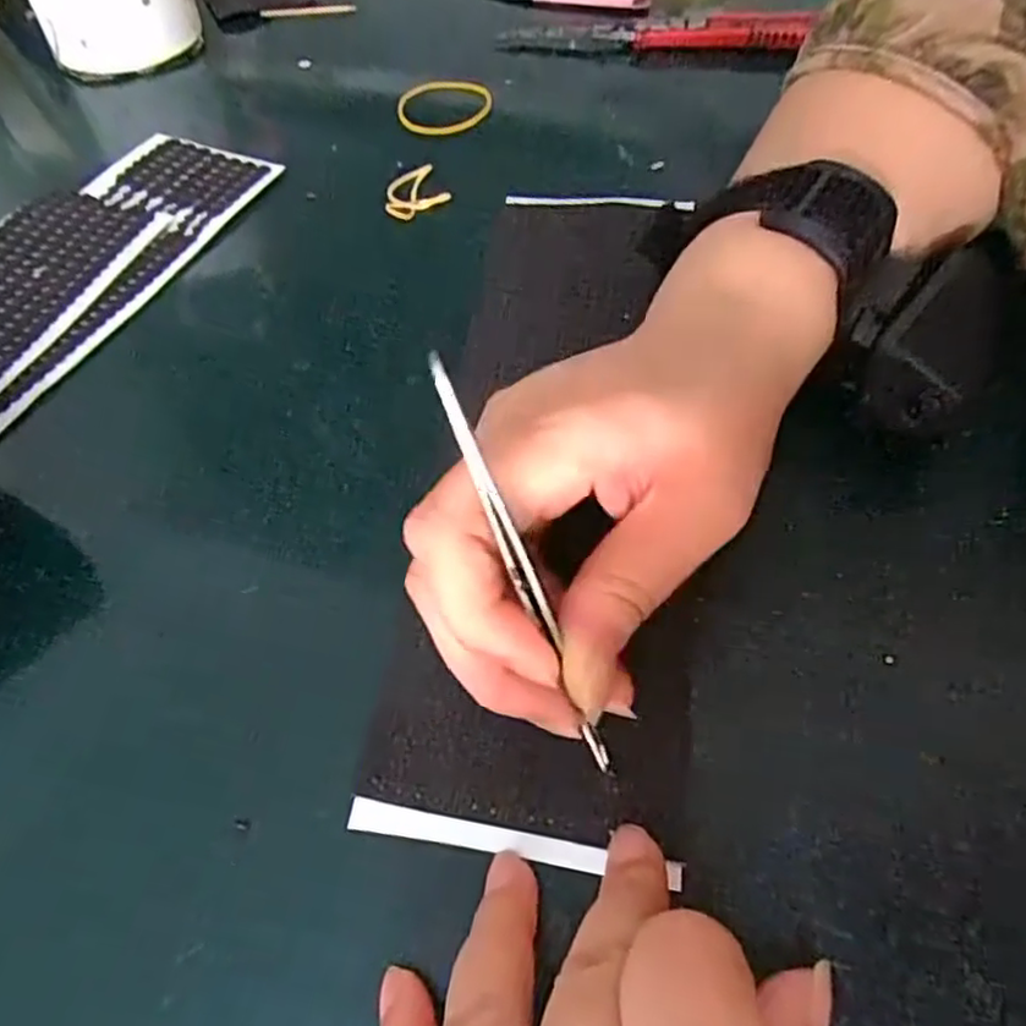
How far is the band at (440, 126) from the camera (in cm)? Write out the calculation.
Opposite edges: (395, 109), (493, 109)
Actual span ≈ 5.1 cm
Span in pixels = 493 - 395 = 98 px
Focal length ≈ 750 px
Distance = focal length * actual span / span in pixels = 750 * 5.1 / 98 = 39.0 cm
